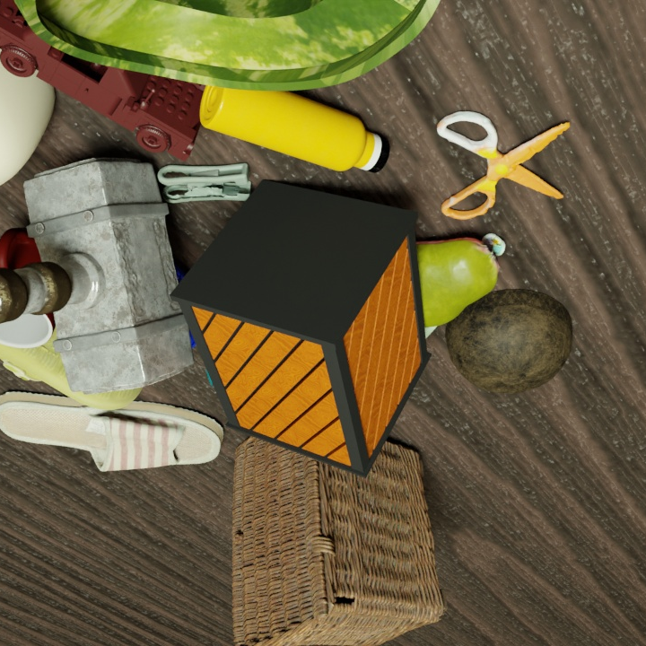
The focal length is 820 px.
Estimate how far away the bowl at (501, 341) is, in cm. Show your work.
Endpoints: (445, 340), (573, 340)
Actual span ≈ 12.2 cm
Apparent span = 573 - 445 = 128 px
Depth = focal length × actual span / apparent span = 820 × 12.2 / 128 = 78.2 cm
